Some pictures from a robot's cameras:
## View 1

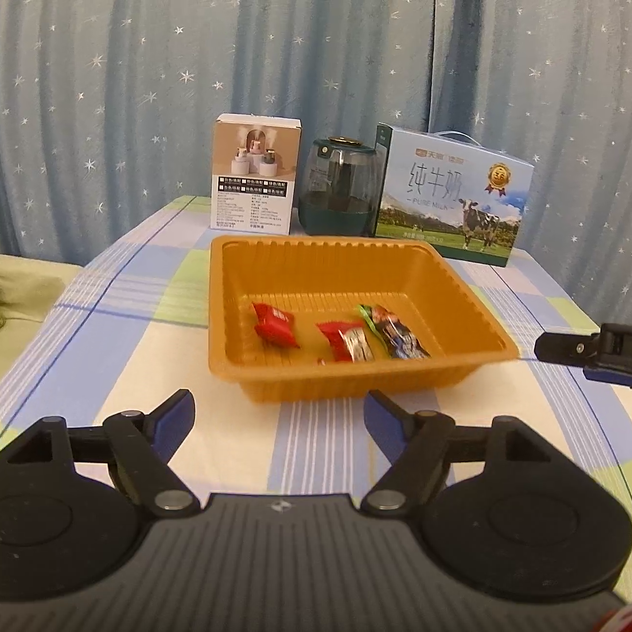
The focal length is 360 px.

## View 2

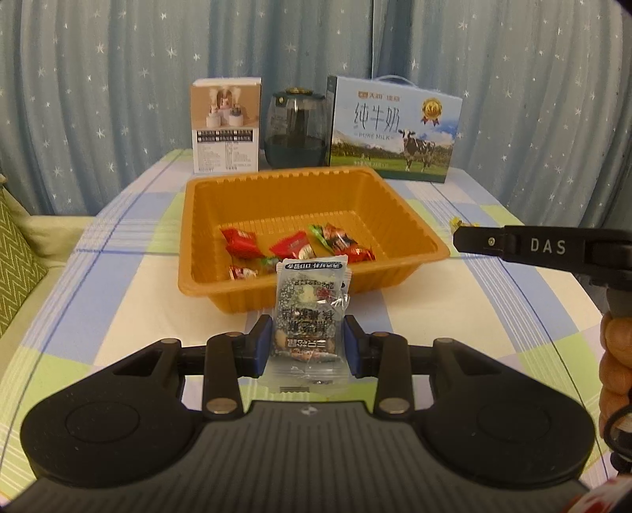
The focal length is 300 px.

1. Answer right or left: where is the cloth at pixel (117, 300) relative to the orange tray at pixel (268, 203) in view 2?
left
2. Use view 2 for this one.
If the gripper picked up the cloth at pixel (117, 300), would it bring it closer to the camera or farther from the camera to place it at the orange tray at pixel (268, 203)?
farther
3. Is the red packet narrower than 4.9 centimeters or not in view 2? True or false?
true
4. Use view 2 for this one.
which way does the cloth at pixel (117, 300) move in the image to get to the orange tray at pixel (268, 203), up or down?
up
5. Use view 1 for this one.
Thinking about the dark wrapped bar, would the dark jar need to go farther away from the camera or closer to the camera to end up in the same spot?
closer
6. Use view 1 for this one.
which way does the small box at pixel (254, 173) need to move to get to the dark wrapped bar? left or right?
right
